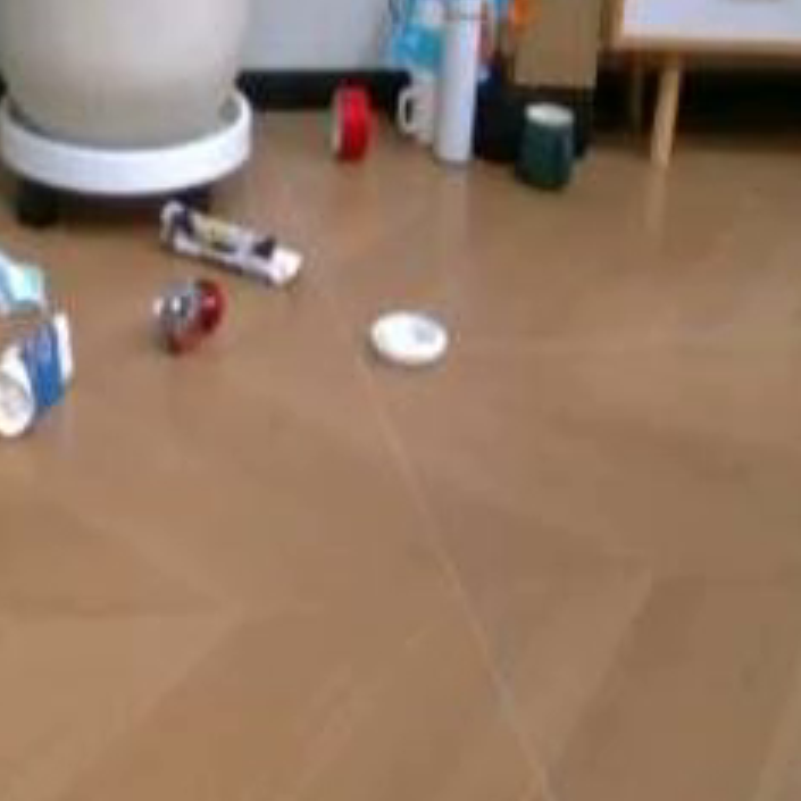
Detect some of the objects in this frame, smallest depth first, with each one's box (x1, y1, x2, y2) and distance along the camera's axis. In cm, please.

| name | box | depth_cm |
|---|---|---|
| white round lid | [368, 310, 450, 368] | 136.0 |
| dark green cup | [518, 102, 576, 191] | 181.3 |

